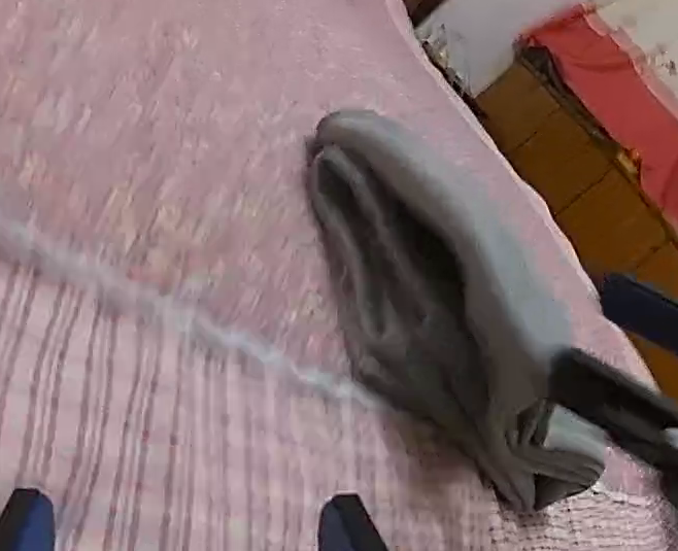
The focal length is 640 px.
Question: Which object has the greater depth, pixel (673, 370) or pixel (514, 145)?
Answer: Pixel (514, 145).

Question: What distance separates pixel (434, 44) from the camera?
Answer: 284 cm.

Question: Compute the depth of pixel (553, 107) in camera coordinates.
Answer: 274 cm.

